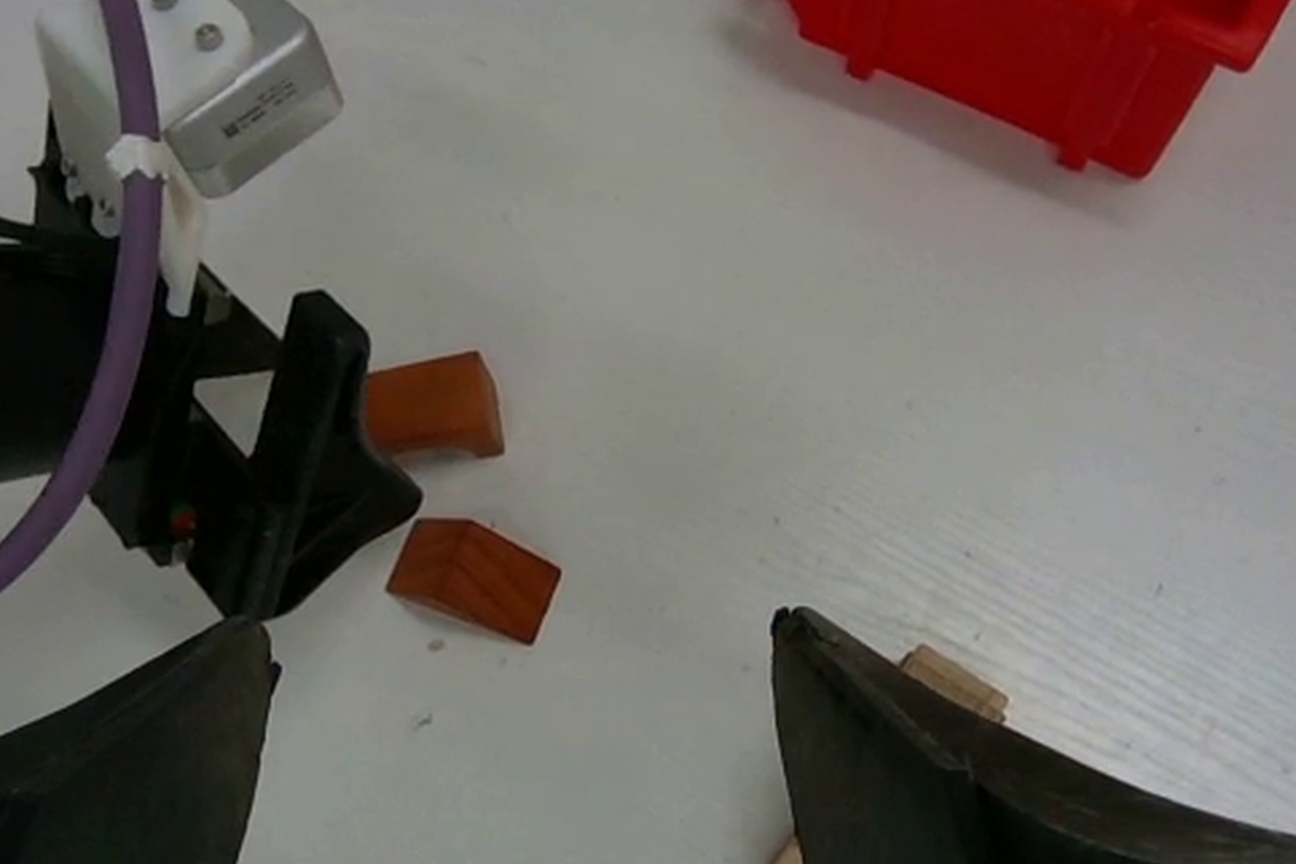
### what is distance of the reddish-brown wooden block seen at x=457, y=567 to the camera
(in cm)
Close to 35.2 cm.

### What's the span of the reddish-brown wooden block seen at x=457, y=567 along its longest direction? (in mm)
Looks like 54 mm.

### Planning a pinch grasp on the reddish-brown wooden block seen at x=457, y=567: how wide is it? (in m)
About 0.031 m, judging by the image.

